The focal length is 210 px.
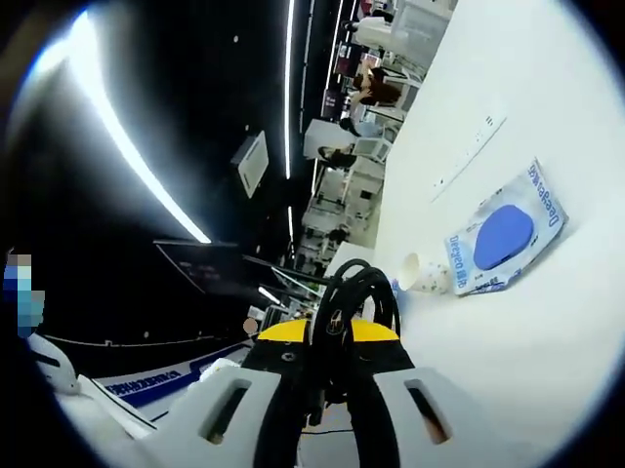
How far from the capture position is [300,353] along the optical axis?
0.074 m

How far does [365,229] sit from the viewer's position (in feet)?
16.229

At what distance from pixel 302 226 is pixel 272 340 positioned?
532.8 cm

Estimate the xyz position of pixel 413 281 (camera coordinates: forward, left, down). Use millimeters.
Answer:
(306, -145, 89)

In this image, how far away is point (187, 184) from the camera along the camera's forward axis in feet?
7.065

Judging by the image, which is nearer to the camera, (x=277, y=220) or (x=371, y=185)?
(x=371, y=185)

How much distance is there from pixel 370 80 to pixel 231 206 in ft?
9.542

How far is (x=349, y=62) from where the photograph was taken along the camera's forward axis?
97.25 inches

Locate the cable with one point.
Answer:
(356, 292)

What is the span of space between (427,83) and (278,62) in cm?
363.1

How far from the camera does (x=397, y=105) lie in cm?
204.7

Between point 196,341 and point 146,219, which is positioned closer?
point 146,219

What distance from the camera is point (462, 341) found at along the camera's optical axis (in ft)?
0.716

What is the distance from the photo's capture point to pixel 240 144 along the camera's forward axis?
9.907 feet

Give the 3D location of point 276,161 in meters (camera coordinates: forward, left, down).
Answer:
(4.421, 1.075, -1.488)

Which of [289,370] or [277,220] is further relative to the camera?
[277,220]

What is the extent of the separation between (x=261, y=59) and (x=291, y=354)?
3.791 meters

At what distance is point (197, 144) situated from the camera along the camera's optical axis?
2.100 m
